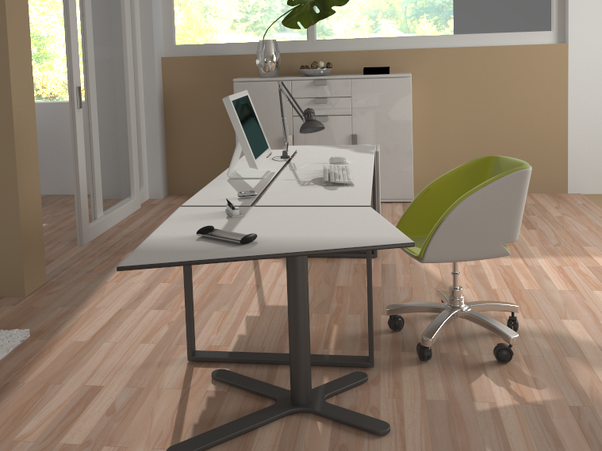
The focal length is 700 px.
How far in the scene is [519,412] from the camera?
8.88 ft

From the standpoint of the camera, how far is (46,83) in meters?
12.9

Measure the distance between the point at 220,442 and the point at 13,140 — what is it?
7.10 feet

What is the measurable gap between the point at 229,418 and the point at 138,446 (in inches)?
13.5

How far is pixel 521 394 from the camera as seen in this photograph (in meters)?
2.83

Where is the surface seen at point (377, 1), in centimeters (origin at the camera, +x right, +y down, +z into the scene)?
(70, -199, 607)

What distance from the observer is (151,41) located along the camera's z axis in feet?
20.0

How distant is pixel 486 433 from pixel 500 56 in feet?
13.7

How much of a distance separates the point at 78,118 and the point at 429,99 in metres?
3.04

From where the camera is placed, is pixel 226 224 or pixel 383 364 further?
pixel 383 364

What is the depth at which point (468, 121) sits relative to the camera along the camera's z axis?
6.15 m

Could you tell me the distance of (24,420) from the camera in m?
2.71

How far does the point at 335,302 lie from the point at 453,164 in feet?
9.43

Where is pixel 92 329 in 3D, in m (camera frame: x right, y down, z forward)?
(-1.03, 0.50, 3.53)

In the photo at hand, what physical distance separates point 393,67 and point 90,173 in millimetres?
2778

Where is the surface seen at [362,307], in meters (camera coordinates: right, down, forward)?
(0.32, 0.41, 3.73)

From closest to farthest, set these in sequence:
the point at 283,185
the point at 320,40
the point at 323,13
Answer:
the point at 283,185 → the point at 323,13 → the point at 320,40

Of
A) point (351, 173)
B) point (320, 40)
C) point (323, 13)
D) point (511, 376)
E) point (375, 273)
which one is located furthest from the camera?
point (320, 40)

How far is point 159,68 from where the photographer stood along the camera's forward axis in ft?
20.5

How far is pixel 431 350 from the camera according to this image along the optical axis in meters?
3.22

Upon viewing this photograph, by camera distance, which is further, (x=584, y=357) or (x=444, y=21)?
(x=444, y=21)

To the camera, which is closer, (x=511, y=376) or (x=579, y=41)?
(x=511, y=376)

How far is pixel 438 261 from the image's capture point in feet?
9.93
